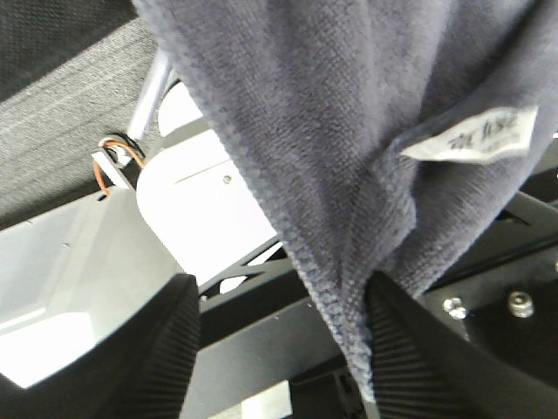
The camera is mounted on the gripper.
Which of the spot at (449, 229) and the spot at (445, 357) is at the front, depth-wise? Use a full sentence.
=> Of the spot at (449, 229) and the spot at (445, 357), nearest the camera position is the spot at (445, 357).
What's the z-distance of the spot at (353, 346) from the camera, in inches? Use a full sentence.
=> The depth of the spot at (353, 346) is 4.4 inches.
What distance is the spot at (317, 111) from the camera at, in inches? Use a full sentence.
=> The distance from the camera to the spot at (317, 111) is 4.5 inches.
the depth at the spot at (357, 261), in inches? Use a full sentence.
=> The distance from the camera to the spot at (357, 261) is 4.5 inches.
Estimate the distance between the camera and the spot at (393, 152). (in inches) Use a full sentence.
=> The range from the camera to the spot at (393, 152) is 4.8 inches.
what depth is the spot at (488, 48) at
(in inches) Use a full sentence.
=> The distance between the lens and the spot at (488, 48) is 5.2 inches.
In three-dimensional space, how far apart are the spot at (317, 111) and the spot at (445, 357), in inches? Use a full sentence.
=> A straight line from the spot at (317, 111) to the spot at (445, 357) would be 2.6 inches long.
